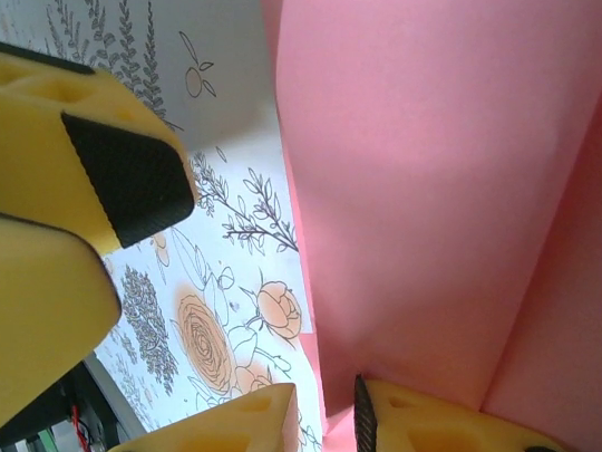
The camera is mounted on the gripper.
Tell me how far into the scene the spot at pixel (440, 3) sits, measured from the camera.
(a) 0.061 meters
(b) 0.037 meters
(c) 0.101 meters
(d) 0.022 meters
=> a
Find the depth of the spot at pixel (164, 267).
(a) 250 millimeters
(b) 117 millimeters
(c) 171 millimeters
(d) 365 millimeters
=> c
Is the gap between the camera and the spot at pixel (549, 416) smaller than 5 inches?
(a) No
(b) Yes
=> b
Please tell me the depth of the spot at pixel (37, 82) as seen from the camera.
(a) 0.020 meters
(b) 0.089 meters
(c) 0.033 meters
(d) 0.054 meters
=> b
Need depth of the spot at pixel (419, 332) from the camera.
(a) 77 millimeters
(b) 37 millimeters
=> a
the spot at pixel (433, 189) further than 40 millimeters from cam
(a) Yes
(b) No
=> a
